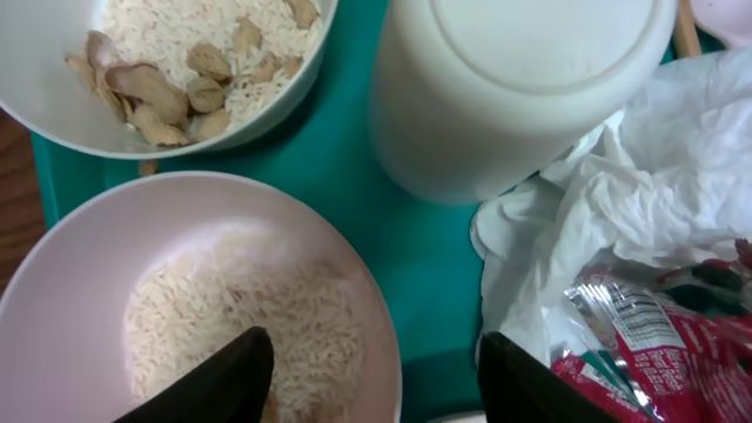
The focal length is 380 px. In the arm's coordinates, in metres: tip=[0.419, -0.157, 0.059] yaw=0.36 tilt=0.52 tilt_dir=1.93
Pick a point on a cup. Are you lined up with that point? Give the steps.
Cup: pixel (516, 81)
Going straight down, the gripper lands at: (374, 305)
Offset right in the image ≈ 0.028 m
Offset up in the image ≈ 0.059 m
Image right, in the arm's axes = (cos(yaw), sin(yaw)) = (cos(0.36), sin(0.36)) = (0.936, 0.352)
Image up, in the arm's axes = (-sin(yaw), cos(yaw)) = (-0.352, 0.936)
Move = offset right × image right + offset up × image up = 0.028 × (0.936, 0.352) + 0.059 × (-0.352, 0.936) = (0.005, 0.065) m
Target = tip + move = (0.419, -0.157) + (0.005, 0.065) = (0.424, -0.092) m
Distance to move = √(0.005² + 0.065²) = 0.065 m
Lined up (within 0.02 m)? 0.065 ≥ 0.02, so no
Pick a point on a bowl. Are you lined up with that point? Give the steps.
Bowl: pixel (176, 235)
Going straight down, the gripper lands at: (374, 305)
Offset right in the image ≈ -0.070 m
Offset up in the image ≈ 0.027 m
Image right, in the arm's axes = (cos(yaw), sin(yaw)) = (cos(0.36), sin(0.36)) = (0.936, 0.352)
Image up, in the arm's axes = (-sin(yaw), cos(yaw)) = (-0.352, 0.936)
Move = offset right × image right + offset up × image up = -0.070 × (0.936, 0.352) + 0.027 × (-0.352, 0.936) = (-0.075, 0.001) m
Target = tip + move = (0.419, -0.157) + (-0.075, 0.001) = (0.344, -0.156) m
Distance to move = √((-0.075)² + 0.001²) = 0.075 m
Lined up (within 0.02 m)? 0.075 ≥ 0.02, so no
